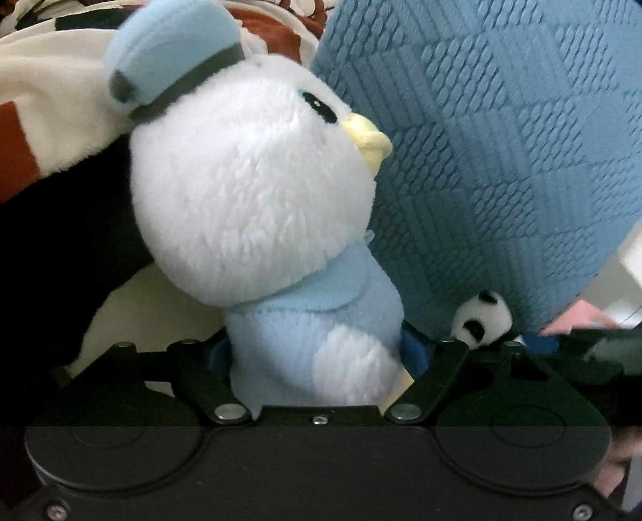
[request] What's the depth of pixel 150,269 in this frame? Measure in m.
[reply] 0.151 metres
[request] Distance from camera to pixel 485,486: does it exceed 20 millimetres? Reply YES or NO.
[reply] YES
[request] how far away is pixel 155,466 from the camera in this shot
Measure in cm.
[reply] 4.1 centimetres
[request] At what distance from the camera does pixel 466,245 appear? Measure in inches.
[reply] 11.1 inches
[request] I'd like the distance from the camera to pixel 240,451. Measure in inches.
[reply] 1.9 inches
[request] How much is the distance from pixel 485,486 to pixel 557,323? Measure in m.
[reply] 0.347 metres
